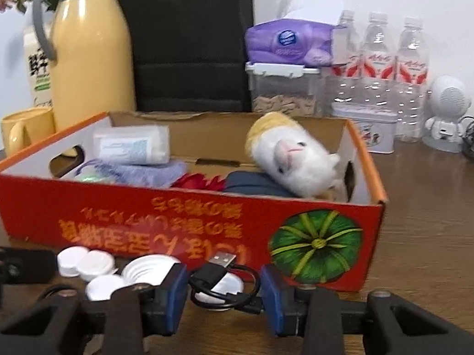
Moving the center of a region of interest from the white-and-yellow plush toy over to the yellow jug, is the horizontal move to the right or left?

left

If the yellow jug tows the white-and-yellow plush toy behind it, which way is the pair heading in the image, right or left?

left

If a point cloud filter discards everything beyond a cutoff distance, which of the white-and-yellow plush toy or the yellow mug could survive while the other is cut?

the white-and-yellow plush toy

